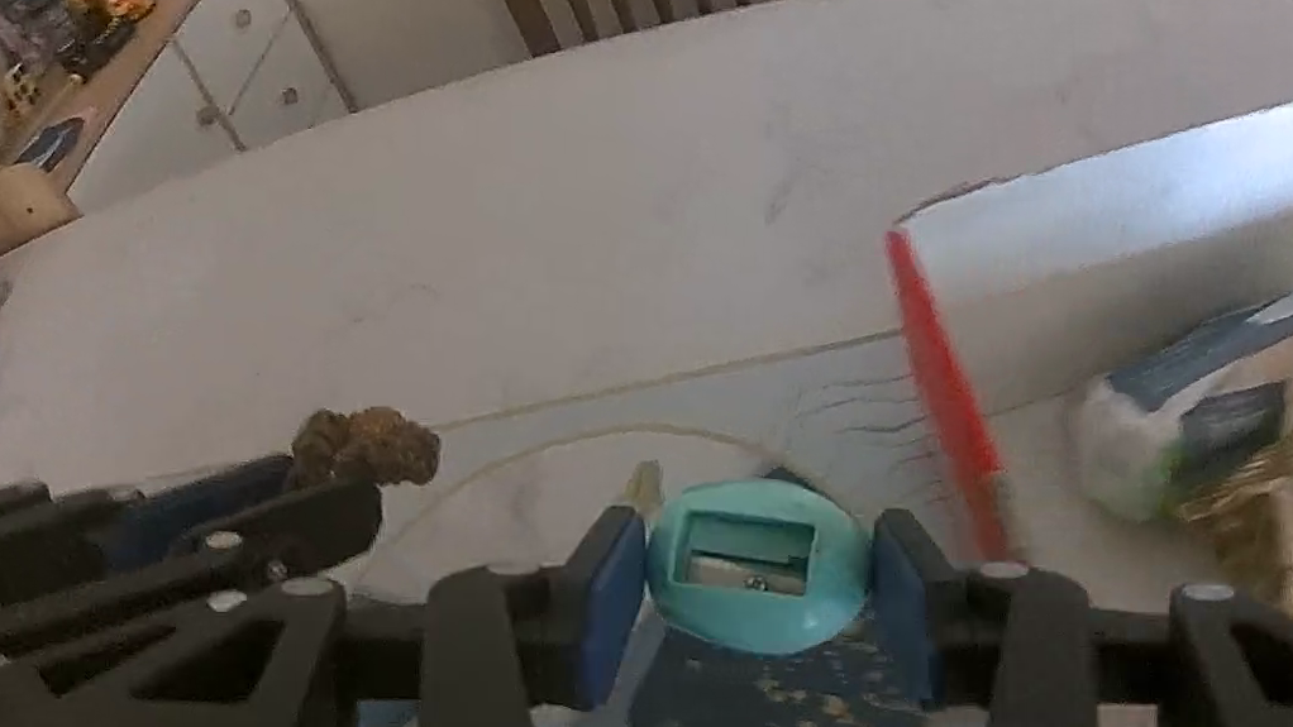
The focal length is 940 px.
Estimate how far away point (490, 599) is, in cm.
9.0
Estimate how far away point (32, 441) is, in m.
0.489
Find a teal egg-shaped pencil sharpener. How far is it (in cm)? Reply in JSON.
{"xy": [752, 563], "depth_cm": 13.8}
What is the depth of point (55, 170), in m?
0.711
